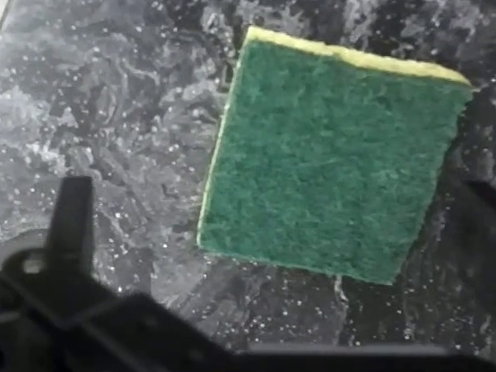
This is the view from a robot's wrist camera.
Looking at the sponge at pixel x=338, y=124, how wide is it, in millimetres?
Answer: About 72 millimetres
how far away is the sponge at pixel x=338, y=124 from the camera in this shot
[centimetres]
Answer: About 20.8 centimetres
